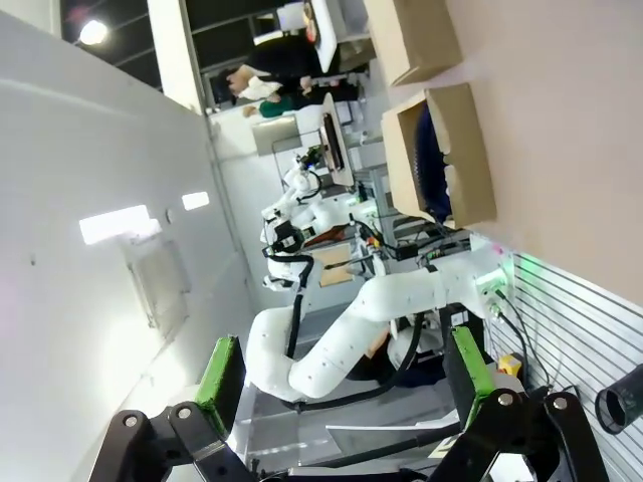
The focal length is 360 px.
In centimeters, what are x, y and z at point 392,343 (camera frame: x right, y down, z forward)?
(57.6, 77.8, 288.0)

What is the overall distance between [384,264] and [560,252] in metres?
2.146

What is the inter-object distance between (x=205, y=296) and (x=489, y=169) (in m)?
3.944

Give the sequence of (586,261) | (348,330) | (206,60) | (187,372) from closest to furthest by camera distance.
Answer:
(586,261)
(348,330)
(187,372)
(206,60)

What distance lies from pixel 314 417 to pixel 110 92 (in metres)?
3.866

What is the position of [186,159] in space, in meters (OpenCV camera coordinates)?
(-1.777, -1.174, 4.515)

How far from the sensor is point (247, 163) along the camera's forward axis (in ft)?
19.568

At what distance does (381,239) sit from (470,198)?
1801mm

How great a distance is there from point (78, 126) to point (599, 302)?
2907 mm

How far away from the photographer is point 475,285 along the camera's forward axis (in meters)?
0.870

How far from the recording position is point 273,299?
644.4 cm

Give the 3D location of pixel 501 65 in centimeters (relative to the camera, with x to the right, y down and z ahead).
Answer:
(25.6, -26.0, 43.3)

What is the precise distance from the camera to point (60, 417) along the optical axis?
1.386 metres

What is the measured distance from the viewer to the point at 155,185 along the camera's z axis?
3.370 metres

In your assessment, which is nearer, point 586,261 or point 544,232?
point 586,261

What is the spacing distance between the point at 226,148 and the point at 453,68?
576.6 centimetres

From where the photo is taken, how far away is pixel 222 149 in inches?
231.13

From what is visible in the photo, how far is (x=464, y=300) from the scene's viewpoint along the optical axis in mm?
896

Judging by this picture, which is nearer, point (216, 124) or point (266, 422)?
point (266, 422)

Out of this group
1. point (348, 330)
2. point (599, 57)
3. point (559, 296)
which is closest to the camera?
point (599, 57)

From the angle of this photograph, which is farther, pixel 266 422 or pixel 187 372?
pixel 266 422

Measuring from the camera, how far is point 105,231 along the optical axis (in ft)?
7.610

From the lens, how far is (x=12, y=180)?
4.578 feet
